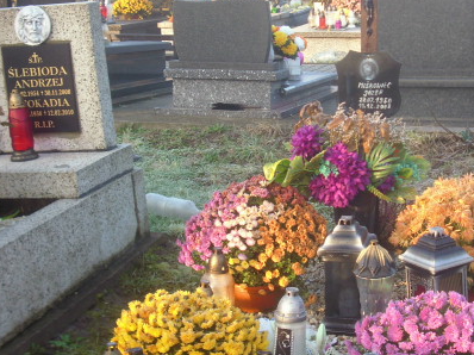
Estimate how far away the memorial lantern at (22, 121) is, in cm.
461.0
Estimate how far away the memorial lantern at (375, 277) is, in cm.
322.3
